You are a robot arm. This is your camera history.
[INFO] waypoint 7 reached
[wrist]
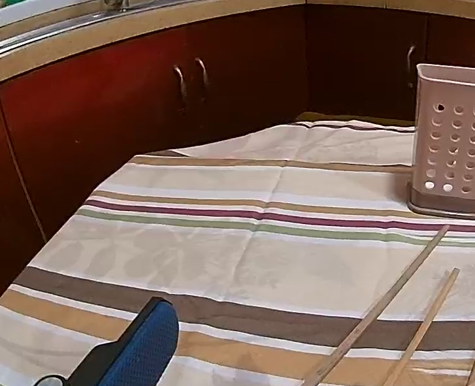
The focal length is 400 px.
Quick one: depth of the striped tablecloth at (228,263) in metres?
0.370 m.
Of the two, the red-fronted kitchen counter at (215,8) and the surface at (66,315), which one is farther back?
The red-fronted kitchen counter at (215,8).
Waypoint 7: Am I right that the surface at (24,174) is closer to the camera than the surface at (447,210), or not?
Nope.
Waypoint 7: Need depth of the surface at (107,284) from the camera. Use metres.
0.367 m.
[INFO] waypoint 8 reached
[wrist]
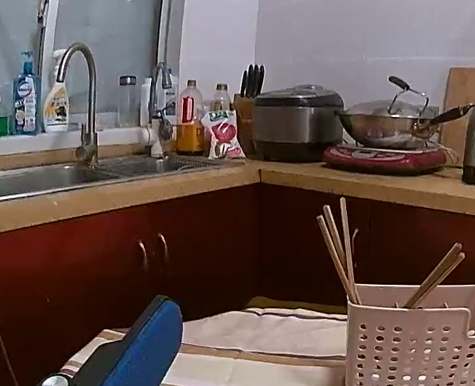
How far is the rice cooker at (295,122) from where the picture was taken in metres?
1.233 m.
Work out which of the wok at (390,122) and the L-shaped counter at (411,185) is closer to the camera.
The L-shaped counter.
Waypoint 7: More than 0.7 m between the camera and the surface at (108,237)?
Nope.
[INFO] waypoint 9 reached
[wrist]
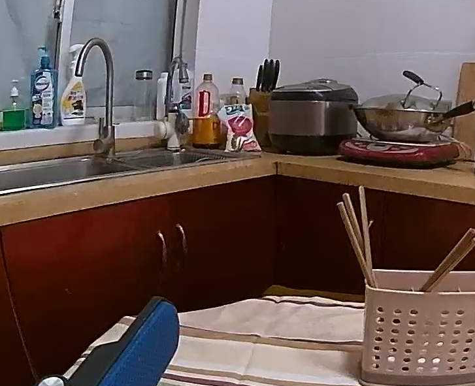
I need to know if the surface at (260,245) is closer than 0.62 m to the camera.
Nope.
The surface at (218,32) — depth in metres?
1.669 m.
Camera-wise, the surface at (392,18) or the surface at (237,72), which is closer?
The surface at (392,18).
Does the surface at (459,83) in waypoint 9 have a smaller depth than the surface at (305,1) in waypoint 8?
Yep.
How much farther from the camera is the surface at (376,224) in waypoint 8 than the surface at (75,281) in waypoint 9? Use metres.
0.136 m.
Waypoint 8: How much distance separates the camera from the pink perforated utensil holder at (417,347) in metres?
0.397 m.
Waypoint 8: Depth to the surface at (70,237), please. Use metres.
0.775 m.
